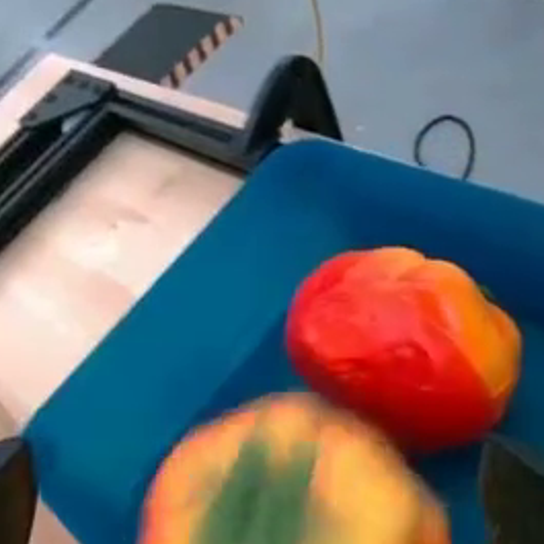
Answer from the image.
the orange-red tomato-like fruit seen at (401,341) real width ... 0.081 meters
